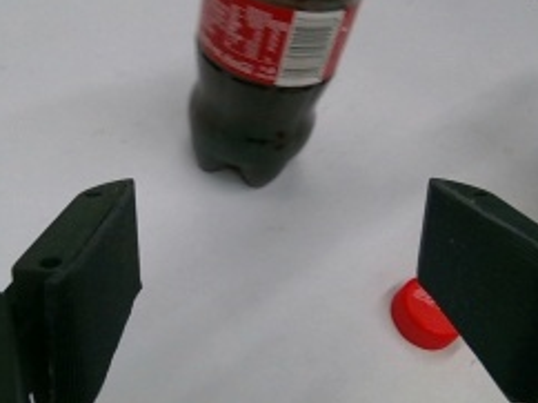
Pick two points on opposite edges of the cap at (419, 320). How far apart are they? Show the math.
Actual size ≈ 3.0 cm
Edges: (397, 290), (441, 349)
Apparent size = √((441 − 397)² + (349 − 290)²) = 74 px
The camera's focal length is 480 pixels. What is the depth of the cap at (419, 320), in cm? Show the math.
Depth = focal length × actual size ÷ apparent size = 480 × 3.0 ÷ 74 = 19.5 cm
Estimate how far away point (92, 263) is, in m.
0.08
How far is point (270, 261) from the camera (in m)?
0.22
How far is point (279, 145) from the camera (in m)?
0.22
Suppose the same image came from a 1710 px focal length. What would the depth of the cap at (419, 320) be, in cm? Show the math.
Depth = focal length × actual size ÷ apparent size = 1710 × 3.0 ÷ 74 = 69.3 cm
